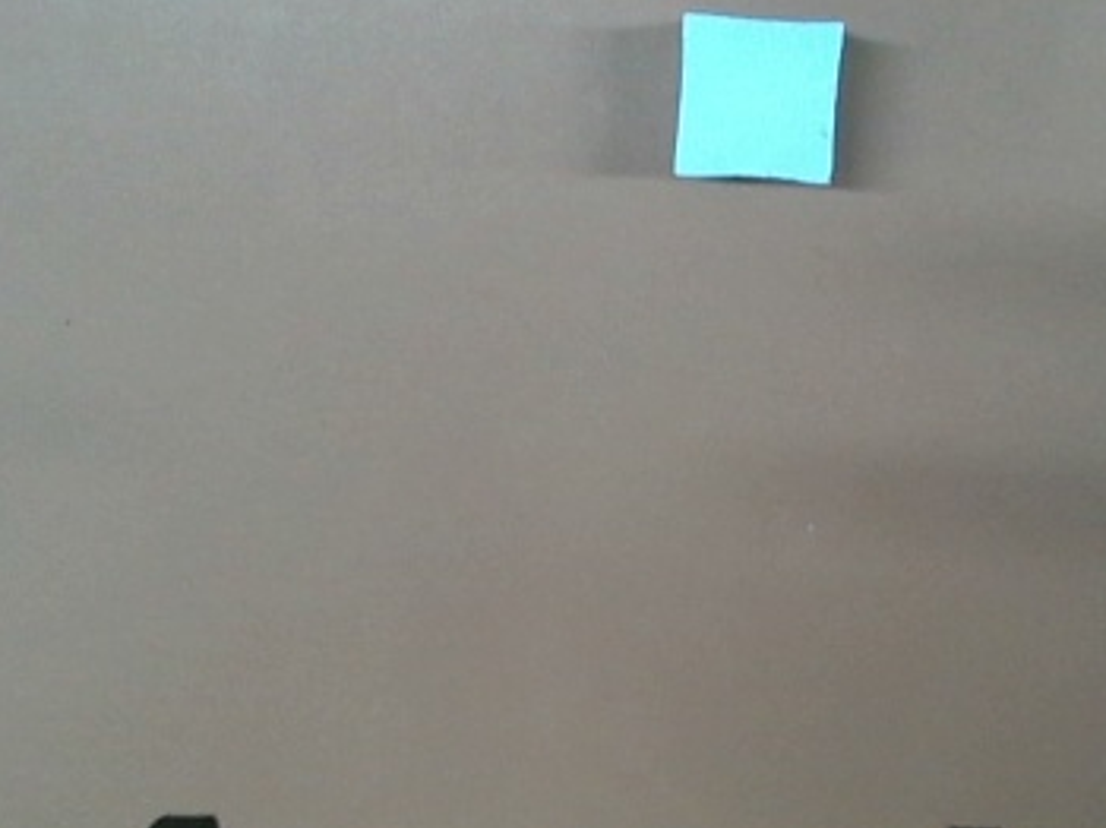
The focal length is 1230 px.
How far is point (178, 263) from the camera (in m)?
0.549
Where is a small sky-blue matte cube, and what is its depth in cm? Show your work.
Pixel: (759, 80)
Endpoints: (679, 94), (837, 104)
Apparent size = √((837 − 679)² + (104 − 94)²) = 158 px
Actual size ≈ 5.9 cm
Depth = focal length × actual size ÷ apparent size = 1230 × 5.9 ÷ 158 = 45.9 cm
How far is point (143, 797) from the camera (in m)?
0.627
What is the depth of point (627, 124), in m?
0.519
